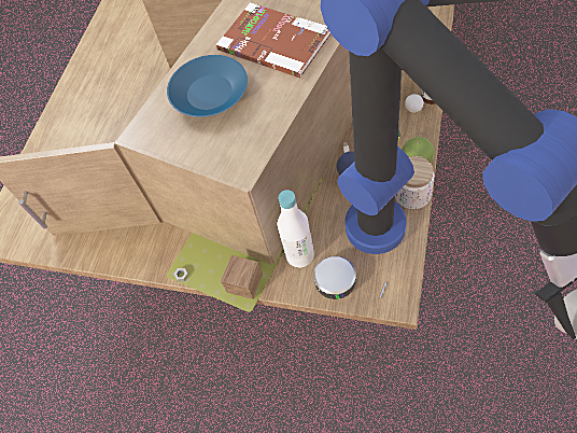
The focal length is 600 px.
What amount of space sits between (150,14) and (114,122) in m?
0.28

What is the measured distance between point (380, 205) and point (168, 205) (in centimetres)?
45.4

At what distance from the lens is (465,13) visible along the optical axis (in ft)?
7.87

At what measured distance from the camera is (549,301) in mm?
860

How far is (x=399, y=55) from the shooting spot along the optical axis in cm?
74.6

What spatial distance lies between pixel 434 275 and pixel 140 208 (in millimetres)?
975

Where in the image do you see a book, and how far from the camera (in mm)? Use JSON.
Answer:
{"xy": [275, 39], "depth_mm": 1176}

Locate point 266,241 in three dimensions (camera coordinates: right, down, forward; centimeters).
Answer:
(-4.4, 5.0, 117.7)

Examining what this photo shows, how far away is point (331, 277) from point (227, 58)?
1.556 feet

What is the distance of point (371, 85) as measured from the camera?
0.85 m

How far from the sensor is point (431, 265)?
6.123 feet

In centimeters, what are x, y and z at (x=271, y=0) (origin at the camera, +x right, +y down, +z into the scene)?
(-3.5, -45.4, 125.5)

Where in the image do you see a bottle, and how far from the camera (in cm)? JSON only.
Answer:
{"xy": [294, 232], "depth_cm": 112.8}

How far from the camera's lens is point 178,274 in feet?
4.17

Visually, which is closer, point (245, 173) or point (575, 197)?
point (575, 197)

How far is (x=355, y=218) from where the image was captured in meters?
1.26

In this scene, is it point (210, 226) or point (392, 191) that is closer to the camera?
point (392, 191)

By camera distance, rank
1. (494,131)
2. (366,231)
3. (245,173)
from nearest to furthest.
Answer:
(494,131), (245,173), (366,231)

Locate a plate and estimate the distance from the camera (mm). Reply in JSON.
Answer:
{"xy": [207, 85], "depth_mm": 1148}

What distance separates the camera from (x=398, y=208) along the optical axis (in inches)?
49.41
